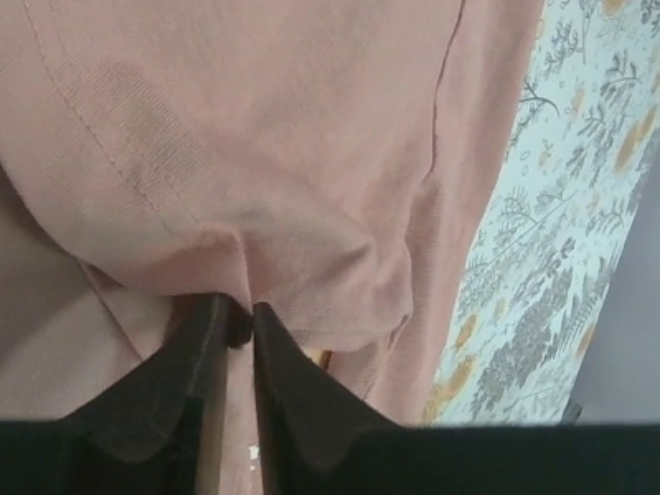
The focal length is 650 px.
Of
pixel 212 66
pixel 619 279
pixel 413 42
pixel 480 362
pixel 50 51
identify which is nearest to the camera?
pixel 50 51

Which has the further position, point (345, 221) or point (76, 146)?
point (345, 221)

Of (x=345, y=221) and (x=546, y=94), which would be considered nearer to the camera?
(x=345, y=221)

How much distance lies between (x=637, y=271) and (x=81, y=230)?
2.181 feet

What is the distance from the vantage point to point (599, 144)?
1.502 feet

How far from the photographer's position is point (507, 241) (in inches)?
15.10

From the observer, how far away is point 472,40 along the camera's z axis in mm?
243

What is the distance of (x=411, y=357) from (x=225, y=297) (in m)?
0.17

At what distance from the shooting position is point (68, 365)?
0.15 meters

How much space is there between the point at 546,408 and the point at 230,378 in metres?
0.54

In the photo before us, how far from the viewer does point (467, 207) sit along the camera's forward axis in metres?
0.30

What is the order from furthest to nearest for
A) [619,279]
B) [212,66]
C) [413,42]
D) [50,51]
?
[619,279] → [413,42] → [212,66] → [50,51]

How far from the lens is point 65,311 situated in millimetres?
141

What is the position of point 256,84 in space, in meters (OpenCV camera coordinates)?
(-0.019, -0.042, 0.165)

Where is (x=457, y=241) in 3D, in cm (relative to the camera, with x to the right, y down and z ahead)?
(5.7, -0.3, 30.3)

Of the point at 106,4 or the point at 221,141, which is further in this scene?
the point at 221,141

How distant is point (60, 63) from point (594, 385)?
76.4cm

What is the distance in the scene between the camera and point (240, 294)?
6.35 inches

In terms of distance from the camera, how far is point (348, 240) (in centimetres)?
18.5

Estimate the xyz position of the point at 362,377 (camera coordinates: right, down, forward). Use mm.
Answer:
(12, 51, 262)

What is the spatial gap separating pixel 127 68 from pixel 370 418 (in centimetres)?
8.8

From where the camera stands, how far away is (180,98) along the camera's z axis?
14.5cm

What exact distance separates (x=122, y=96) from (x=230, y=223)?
1.62 inches
